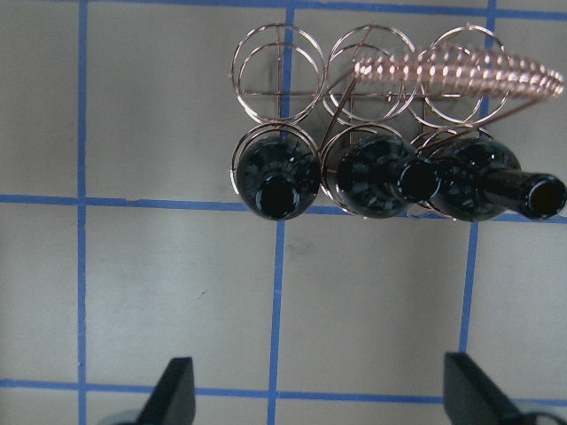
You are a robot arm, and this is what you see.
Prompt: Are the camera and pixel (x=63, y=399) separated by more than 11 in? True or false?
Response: True

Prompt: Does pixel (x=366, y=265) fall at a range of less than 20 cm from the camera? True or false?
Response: False

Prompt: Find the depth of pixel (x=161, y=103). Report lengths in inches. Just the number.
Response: 19.1

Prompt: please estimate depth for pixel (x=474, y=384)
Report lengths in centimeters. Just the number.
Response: 12.2

